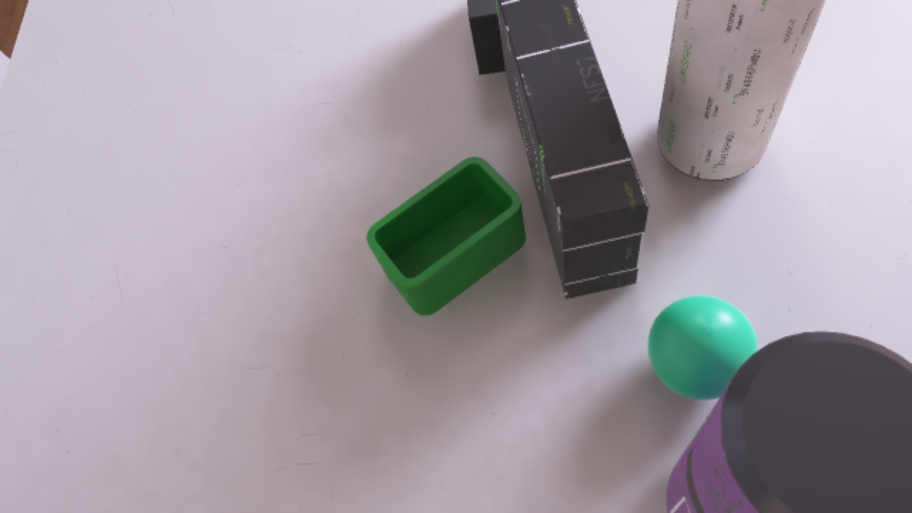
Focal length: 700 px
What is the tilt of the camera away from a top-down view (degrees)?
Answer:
28°.
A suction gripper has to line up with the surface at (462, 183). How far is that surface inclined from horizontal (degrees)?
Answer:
90°.
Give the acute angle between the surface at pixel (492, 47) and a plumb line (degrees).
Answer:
0°.
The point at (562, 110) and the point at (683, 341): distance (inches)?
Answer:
4.1 in.
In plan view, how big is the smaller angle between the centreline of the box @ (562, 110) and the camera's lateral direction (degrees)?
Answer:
80°.
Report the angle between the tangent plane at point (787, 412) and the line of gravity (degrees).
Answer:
90°.
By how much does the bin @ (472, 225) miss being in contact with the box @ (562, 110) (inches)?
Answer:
0.4 in.
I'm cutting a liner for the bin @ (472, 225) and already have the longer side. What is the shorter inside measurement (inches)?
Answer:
1.2 in.
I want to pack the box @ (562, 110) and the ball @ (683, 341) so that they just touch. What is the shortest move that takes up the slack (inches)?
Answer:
0.9 in.
